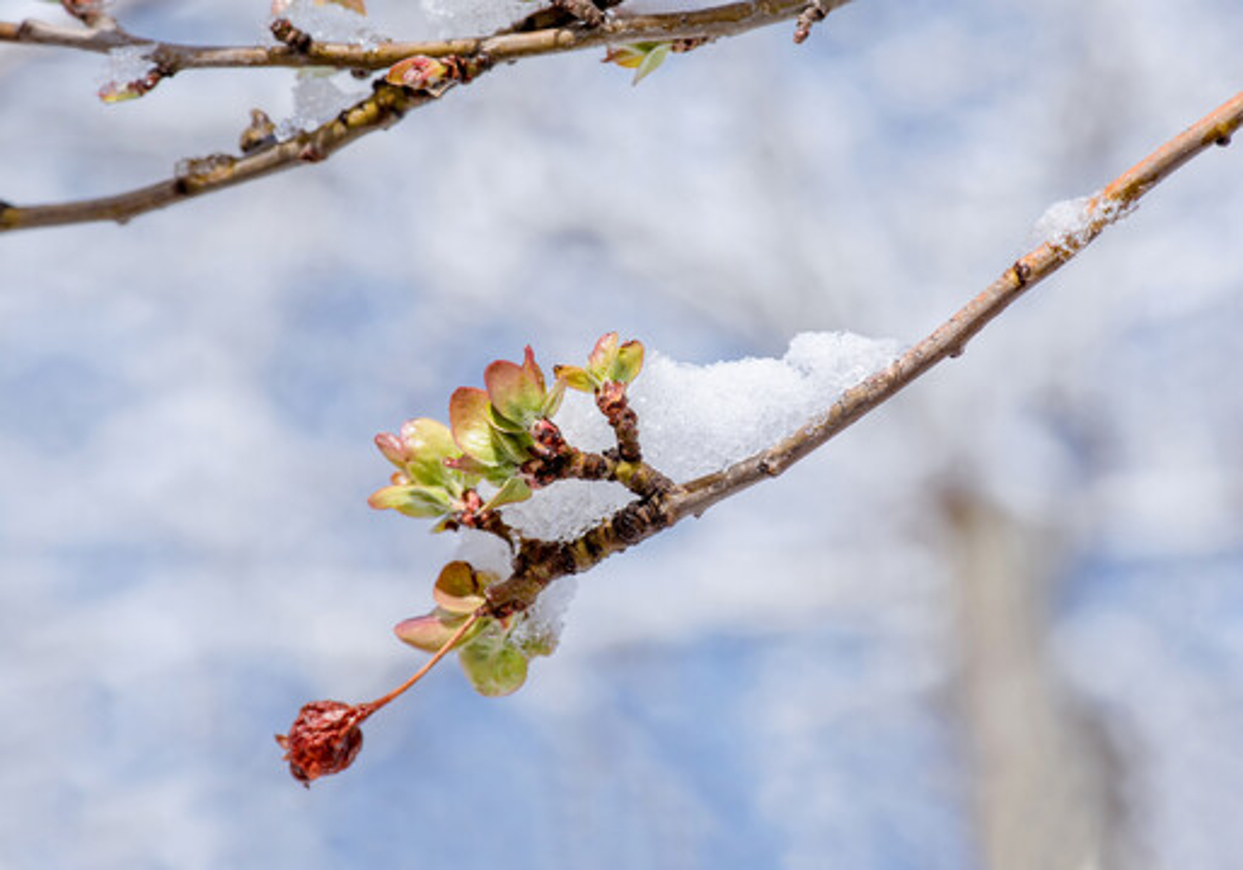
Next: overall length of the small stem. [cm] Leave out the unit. 1.9
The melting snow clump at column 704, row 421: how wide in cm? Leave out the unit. 1.7
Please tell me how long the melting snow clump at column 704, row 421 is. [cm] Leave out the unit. 5.3
